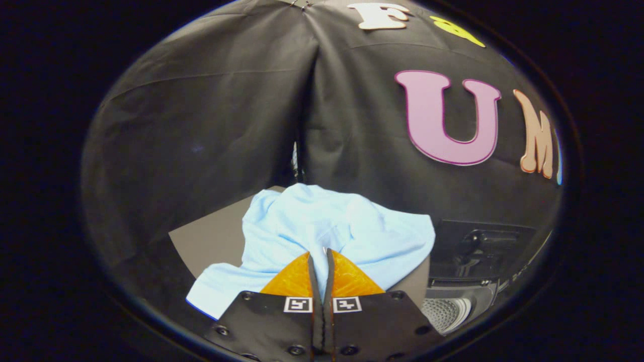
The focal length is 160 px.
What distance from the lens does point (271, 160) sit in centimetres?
39.0

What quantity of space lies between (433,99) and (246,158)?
1.654ft

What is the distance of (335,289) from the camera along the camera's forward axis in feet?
0.264

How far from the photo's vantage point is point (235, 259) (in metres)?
0.177

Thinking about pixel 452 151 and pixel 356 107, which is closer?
pixel 452 151

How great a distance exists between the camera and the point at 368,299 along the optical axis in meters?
0.062

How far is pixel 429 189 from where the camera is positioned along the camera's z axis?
434mm

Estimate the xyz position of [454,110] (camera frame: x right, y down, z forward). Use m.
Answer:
(0.338, -0.236, 0.287)

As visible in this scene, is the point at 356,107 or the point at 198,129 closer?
the point at 198,129

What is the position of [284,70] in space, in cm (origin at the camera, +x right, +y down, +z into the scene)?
(-11.3, -36.2, 32.2)

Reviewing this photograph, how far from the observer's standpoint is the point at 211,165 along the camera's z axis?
0.910ft

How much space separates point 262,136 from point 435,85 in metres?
0.480

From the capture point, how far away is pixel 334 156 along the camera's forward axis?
53.4 cm

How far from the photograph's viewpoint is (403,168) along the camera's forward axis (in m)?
0.461

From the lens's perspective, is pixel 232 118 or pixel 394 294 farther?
pixel 232 118

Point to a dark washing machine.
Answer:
[473,266]

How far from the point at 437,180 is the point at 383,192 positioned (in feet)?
0.627

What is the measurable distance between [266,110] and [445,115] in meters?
0.459
